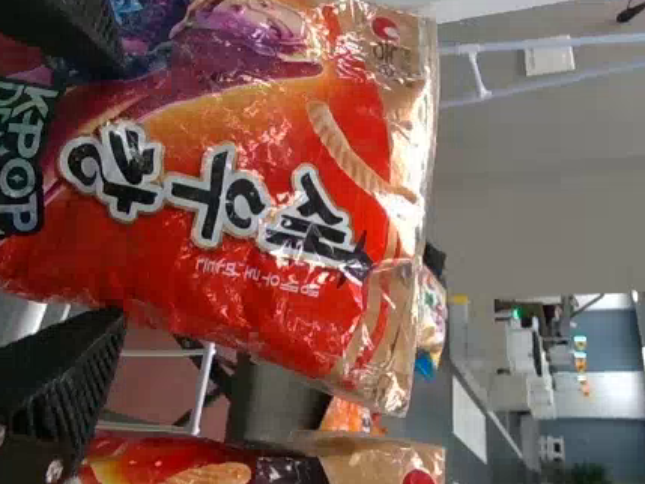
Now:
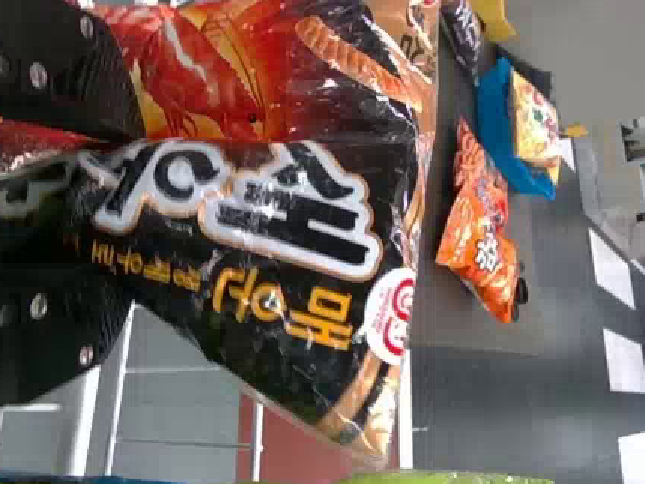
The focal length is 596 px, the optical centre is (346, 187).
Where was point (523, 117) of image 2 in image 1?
[416, 302]
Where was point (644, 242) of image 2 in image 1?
[501, 395]
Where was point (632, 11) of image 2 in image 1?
[524, 209]
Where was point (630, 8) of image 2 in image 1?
[523, 206]
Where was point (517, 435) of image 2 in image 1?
out of view
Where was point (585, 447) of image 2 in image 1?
out of view
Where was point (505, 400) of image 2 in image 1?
out of view
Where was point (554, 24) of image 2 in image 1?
[454, 206]
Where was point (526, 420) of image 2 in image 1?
out of view
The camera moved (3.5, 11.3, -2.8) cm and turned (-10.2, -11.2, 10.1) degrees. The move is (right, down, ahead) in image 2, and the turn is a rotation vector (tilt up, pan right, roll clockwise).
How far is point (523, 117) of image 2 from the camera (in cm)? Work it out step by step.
Same point in image 1: (416, 302)
Lens distortion: small
With the camera's turn undone = (416, 302) rotated by (10.2, 11.2, -10.1) degrees = (547, 173)
Shift in y = 173 - 117 = 56 px
Pixels from centre = 173 - 187 = -14 px
Depth = (focal length * move down - pixels from centre * move ahead) / shift = (596 * 11.3 - (-14) * (-2.8)) / 56 = (6734.8 - 39.2) / 56 = 6695.6 / 56 = 119.6 cm
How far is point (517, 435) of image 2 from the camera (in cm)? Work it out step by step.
Same point in image 1: out of view, so can't triangulate
Depth: about 317.5 cm
